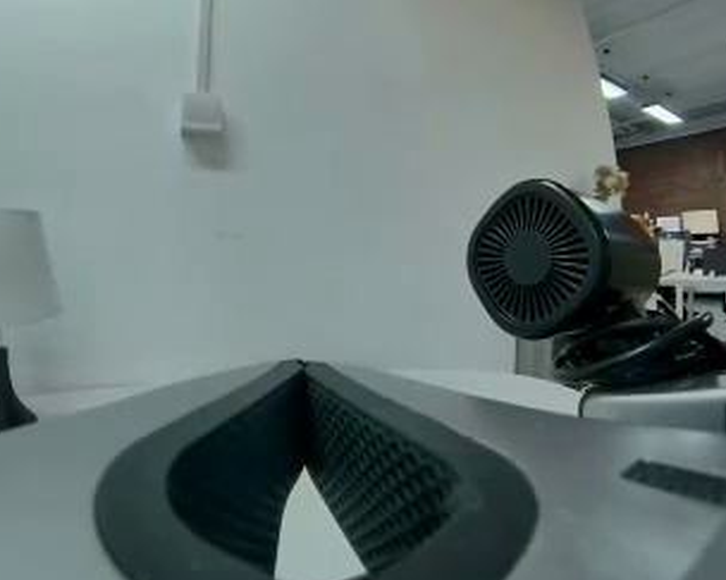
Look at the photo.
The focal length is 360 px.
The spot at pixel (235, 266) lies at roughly 29.2 in from the camera.
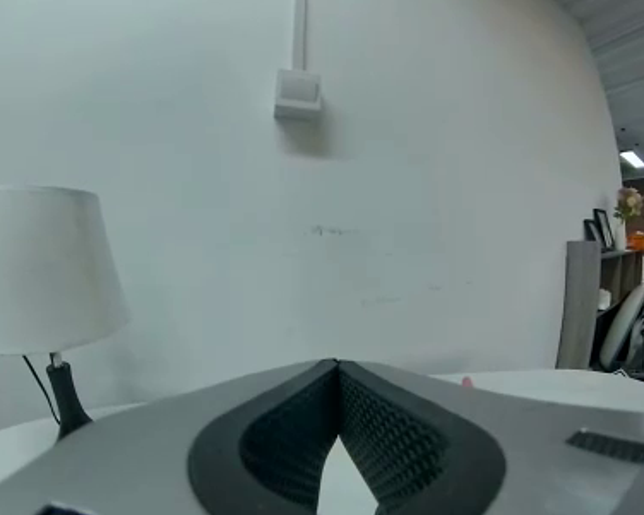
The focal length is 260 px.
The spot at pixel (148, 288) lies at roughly 16.5 in from the camera.
